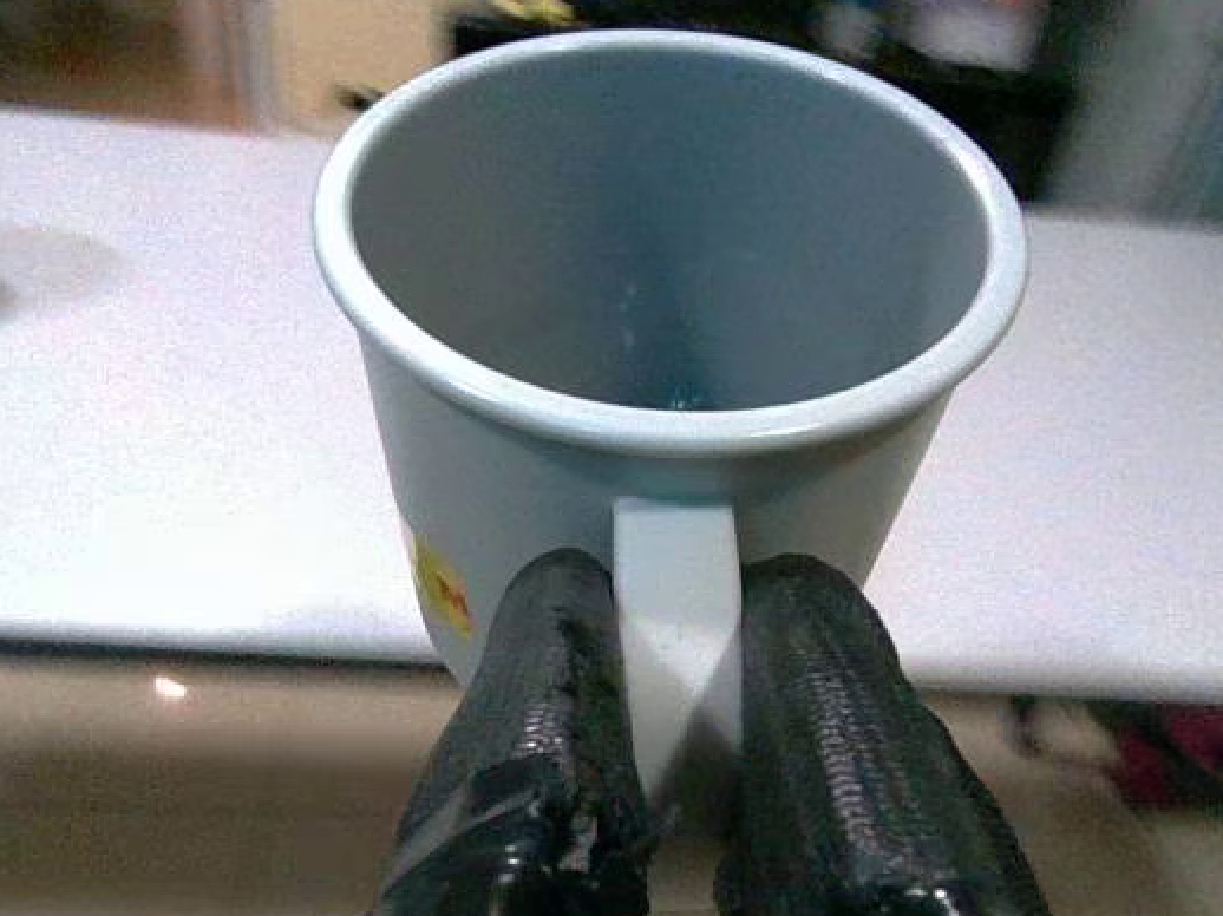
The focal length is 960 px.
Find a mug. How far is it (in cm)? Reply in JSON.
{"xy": [671, 284], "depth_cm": 15.4}
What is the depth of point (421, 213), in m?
0.123
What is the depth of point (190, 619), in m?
0.302
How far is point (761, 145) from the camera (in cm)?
13.2
